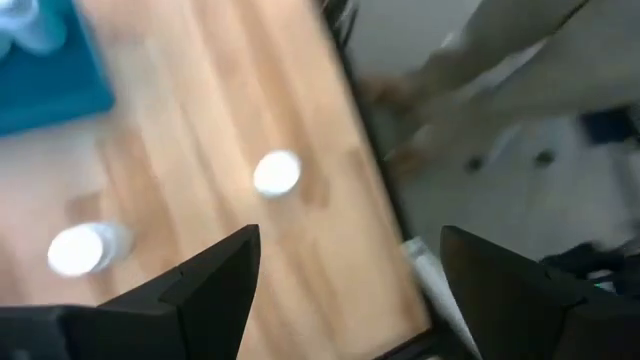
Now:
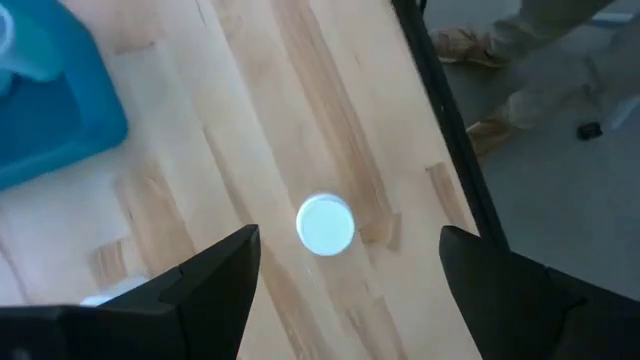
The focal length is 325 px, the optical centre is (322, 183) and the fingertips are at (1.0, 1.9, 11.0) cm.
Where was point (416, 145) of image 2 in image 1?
[340, 134]
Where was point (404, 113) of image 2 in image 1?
[333, 110]
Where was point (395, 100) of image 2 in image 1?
[327, 101]
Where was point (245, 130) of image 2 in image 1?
[214, 110]
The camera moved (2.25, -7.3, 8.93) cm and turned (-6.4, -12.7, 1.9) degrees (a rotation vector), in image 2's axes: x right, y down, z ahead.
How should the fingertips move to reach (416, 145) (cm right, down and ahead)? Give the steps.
Match in image 1: (340, 134)
Lens distortion: small
With the camera's turn undone = (340, 134) rotated by (6.4, 12.7, -1.9) degrees = (413, 91)
Shift in y = 91 - 145 = -54 px
Pixels from centre = 91 - 183 = -92 px
Depth = (focal length * move down - pixels from centre * move ahead) / shift = (325 * (-7.3) - (-92) * 8.93) / (-54) = (-2372.5 - (-821.56)) / (-54) = -1550.94 / (-54) = 28.7 cm
Right of the camera = (x - centre x) * depth / focal length = (416 - 322) * 28.7 / 325 = 8.3 cm
Down from the camera = (y - centre y) * depth / focal length = (145 - 183) * 28.7 / 325 = -3.4 cm
From the fingertips = (right, down, depth) - fingertips = (8.3, -3.4, 28.7) - (1.0, 1.9, 11.0) = (7.3, -5.3, 17.7) cm
Between the fingers? no
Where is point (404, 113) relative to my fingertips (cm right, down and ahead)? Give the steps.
Match in image 1: (333, 110)
Lens distortion: small
With the camera's turn undone = (333, 110) rotated by (6.4, 12.7, -1.9) degrees = (405, 66)
Shift in y = 66 - 113 = -47 px
Pixels from centre = 66 - 183 = -117 px
Depth = (focal length * move down - pixels from centre * move ahead) / shift = (325 * (-7.3) - (-117) * 8.93) / (-47) = (-2372.5 - (-1044.81)) / (-47) = -1327.69 / (-47) = 28.2 cm
Right of the camera = (x - centre x) * depth / focal length = (404 - 322) * 28.2 / 325 = 7.1 cm
Down from the camera = (y - centre y) * depth / focal length = (113 - 183) * 28.2 / 325 = -6.1 cm
From the fingertips = (right, down, depth) - fingertips = (7.1, -6.1, 28.2) - (1.0, 1.9, 11.0) = (6.1, -8.0, 17.2) cm
Between the fingers? no
